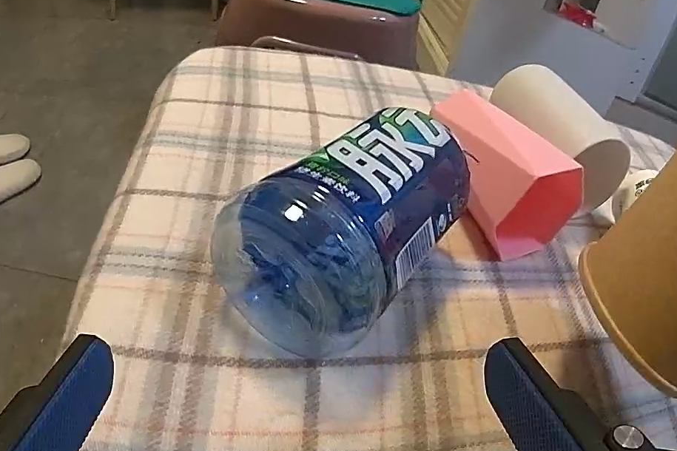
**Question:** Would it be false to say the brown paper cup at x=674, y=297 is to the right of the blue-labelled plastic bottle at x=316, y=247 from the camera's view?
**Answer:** no

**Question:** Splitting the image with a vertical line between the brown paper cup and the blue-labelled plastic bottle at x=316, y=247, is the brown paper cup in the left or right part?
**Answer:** right

